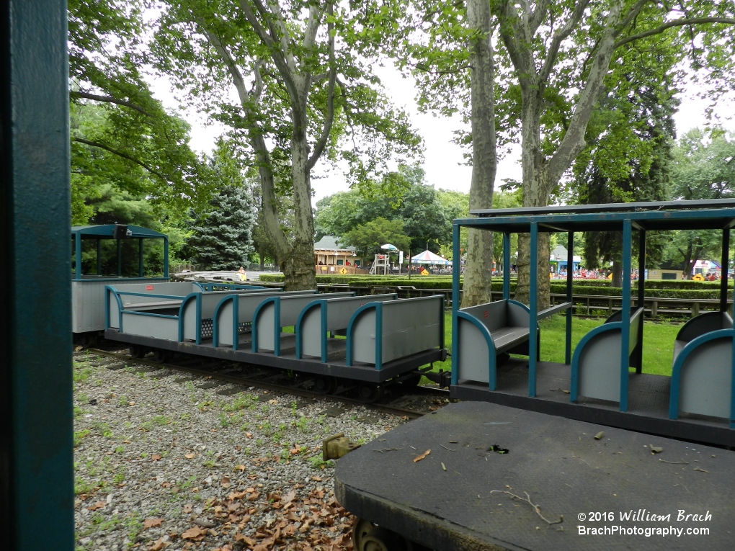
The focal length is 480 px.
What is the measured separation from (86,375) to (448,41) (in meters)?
11.4

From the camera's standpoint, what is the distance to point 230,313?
25.2 feet

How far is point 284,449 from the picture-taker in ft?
16.3

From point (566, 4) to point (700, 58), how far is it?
5.00 metres

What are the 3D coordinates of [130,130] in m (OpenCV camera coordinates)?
(-8.14, -5.01, 16.44)

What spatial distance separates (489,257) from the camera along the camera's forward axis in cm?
1020

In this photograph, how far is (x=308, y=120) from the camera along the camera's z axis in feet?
57.6

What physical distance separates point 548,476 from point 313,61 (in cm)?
1132

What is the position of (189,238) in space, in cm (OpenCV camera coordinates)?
(-1464, -308, 3922)

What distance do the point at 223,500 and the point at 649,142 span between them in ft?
65.4

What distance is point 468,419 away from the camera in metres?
3.64

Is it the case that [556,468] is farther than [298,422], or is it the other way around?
[298,422]

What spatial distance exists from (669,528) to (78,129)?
26.8 metres

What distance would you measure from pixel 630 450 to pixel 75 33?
53.2ft

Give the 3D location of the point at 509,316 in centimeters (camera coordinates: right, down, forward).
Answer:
(226, 65, 760)

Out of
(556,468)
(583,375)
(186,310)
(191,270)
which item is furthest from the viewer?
(191,270)

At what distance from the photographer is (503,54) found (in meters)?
16.8

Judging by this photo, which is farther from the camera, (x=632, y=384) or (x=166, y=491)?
(x=632, y=384)

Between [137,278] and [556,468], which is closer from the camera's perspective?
[556,468]

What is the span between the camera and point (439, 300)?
768 cm

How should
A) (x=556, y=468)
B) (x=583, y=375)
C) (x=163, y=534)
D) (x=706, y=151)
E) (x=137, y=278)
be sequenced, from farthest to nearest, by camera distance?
1. (x=706, y=151)
2. (x=137, y=278)
3. (x=583, y=375)
4. (x=163, y=534)
5. (x=556, y=468)

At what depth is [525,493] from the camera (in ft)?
8.20

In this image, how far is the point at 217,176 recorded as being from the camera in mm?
17328
